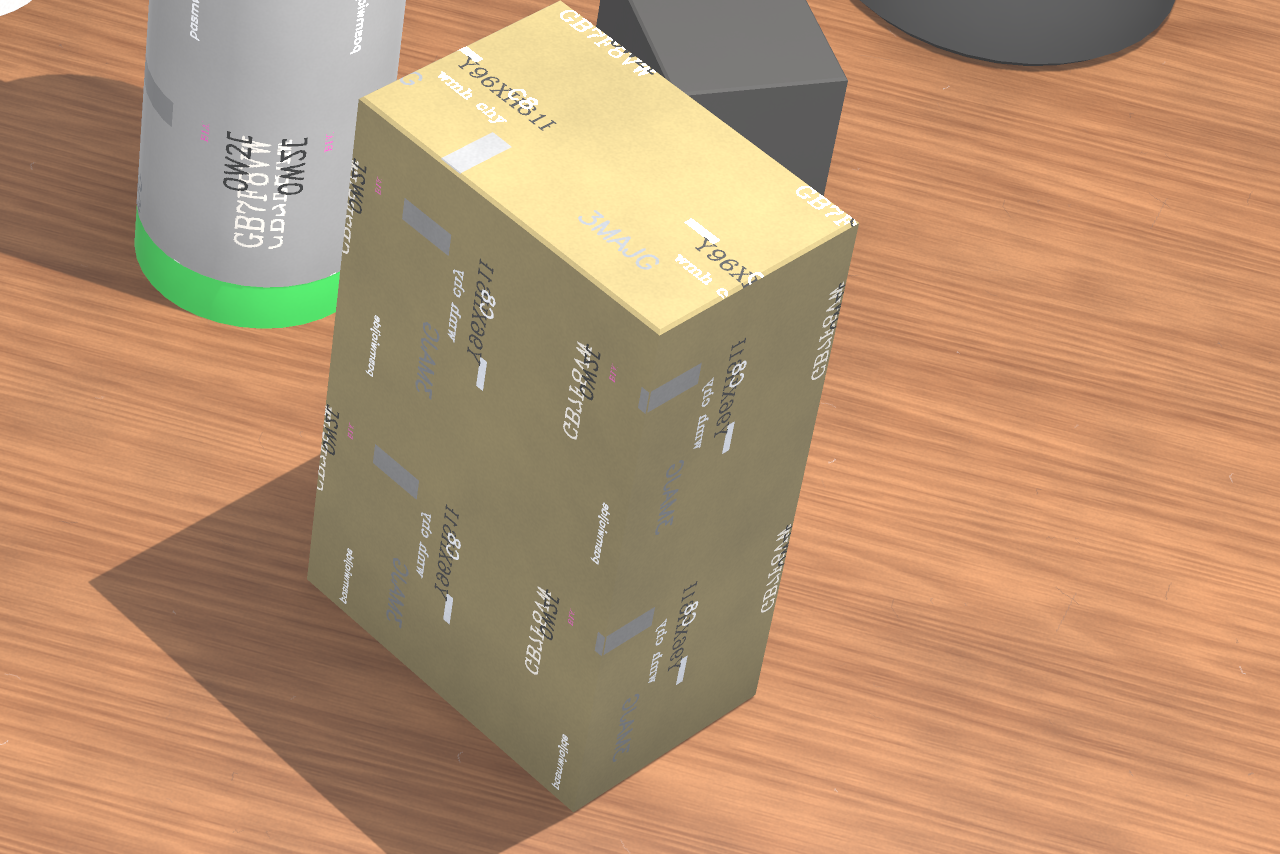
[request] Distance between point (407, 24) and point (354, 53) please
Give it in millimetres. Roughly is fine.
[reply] 161 millimeters
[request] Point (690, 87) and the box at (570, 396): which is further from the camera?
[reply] Point (690, 87)
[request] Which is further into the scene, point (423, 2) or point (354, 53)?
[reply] Point (423, 2)
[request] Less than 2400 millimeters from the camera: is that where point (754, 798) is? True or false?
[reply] True
